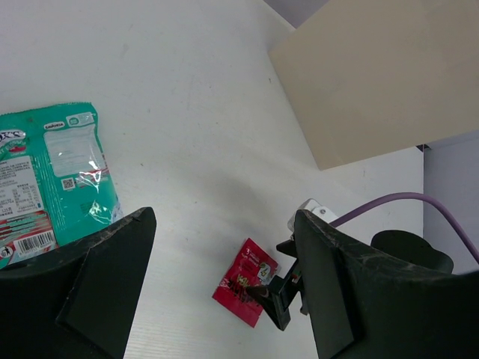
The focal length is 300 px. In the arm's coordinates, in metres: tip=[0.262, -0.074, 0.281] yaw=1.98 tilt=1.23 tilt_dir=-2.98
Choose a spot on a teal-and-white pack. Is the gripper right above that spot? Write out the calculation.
Teal-and-white pack: pixel (58, 198)
Going straight down, the gripper lands at: (105, 242)
Gap right in the image ≈ -0.059 m
Gap up in the image ≈ 0.043 m
Image right, in the arm's axes = (cos(yaw), sin(yaw)) = (cos(1.98), sin(1.98)) = (-0.398, 0.917)
Image up, in the arm's axes = (-sin(yaw), cos(yaw)) = (-0.917, -0.398)
Move = gap right × image right + gap up × image up = -0.059 × (-0.398, 0.917) + 0.043 × (-0.917, -0.398) = (-0.016, -0.071) m
Goal = tip + move = (0.262, -0.074) + (-0.016, -0.071) = (0.246, -0.145) m
Length of the move = √((-0.016)² + (-0.071)²) = 0.073 m
Lined up (within 0.02 m)? 0.073 ≥ 0.02, so no
